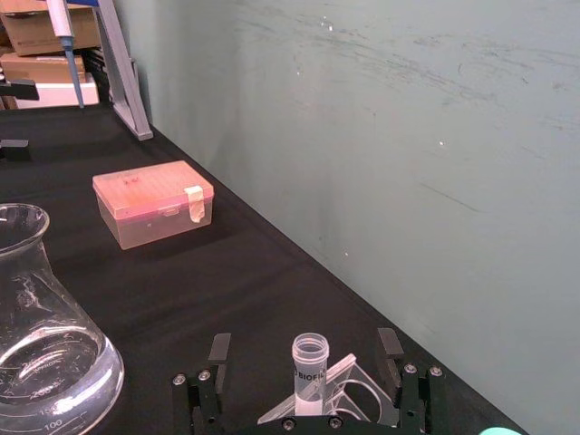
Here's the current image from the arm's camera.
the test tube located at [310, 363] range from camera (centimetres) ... 17.2
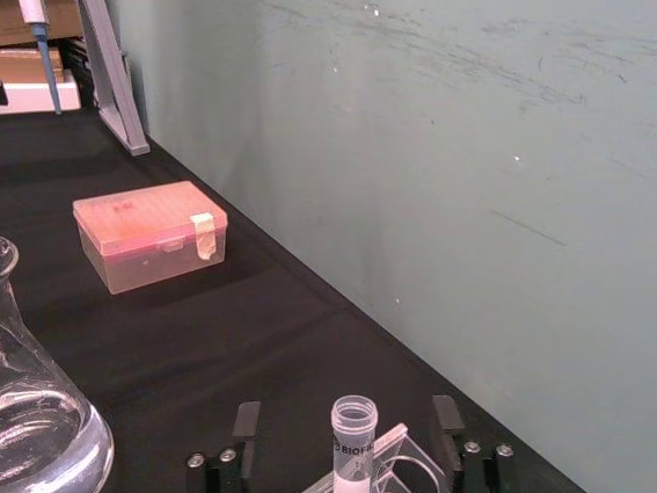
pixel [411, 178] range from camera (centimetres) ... 77.5
